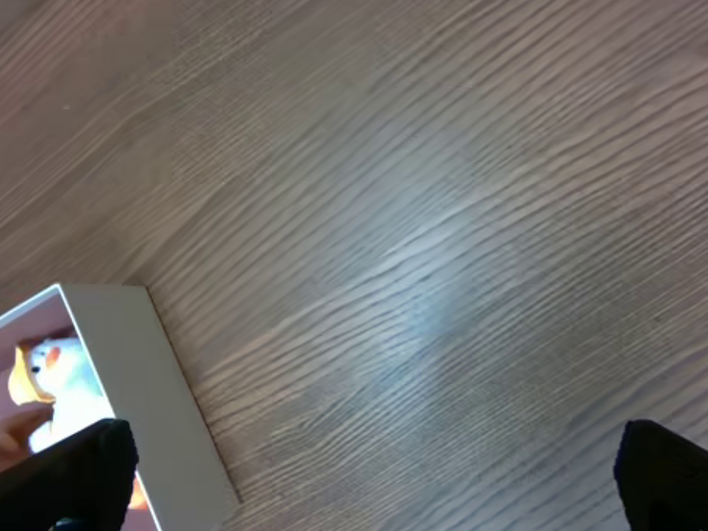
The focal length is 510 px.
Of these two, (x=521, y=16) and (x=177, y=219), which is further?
(x=177, y=219)

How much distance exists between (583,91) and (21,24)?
497mm

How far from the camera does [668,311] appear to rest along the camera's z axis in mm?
331

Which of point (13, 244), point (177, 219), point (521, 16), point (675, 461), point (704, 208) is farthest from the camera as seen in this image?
point (13, 244)

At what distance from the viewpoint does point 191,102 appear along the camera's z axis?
427 mm

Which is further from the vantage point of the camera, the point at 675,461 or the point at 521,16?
the point at 521,16

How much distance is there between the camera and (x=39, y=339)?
408 millimetres

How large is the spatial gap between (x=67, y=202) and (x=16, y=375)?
0.151 meters

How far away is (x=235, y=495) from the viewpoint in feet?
1.270

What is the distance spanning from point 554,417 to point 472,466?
0.216 ft

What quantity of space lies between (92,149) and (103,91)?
52 mm

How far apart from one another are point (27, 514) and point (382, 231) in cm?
32.3

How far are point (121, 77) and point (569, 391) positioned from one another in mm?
443

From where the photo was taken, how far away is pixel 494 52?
1.216ft

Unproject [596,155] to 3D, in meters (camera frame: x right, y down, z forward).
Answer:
(0.170, -0.077, 0.349)

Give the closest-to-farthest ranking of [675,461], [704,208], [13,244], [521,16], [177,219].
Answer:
[675,461] → [704,208] → [521,16] → [177,219] → [13,244]

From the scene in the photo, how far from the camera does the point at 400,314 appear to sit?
37.3cm

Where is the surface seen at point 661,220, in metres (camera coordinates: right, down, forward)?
(0.209, -0.030, 0.336)

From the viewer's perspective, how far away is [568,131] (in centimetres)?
35.4

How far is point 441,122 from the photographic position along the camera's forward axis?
376 mm

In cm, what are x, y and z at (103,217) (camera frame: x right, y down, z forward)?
(-21.3, -4.1, 43.8)

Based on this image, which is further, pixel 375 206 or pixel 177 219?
pixel 177 219

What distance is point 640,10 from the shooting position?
0.349 m
